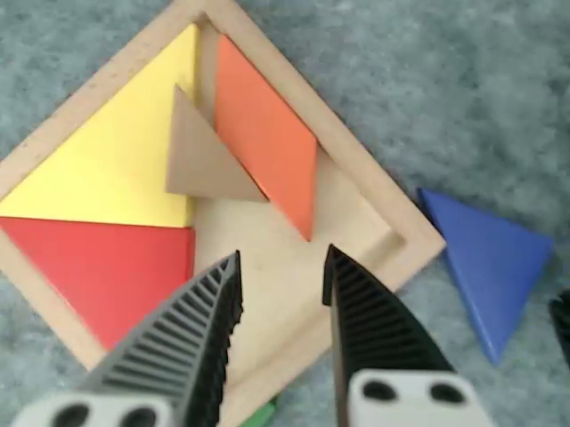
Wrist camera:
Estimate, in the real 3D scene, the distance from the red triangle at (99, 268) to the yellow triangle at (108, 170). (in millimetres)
34
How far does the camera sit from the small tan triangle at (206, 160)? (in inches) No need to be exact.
5
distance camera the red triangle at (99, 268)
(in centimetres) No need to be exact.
14
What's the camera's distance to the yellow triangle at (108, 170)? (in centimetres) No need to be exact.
14
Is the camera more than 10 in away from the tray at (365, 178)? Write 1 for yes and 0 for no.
0
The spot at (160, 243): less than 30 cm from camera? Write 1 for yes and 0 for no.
1
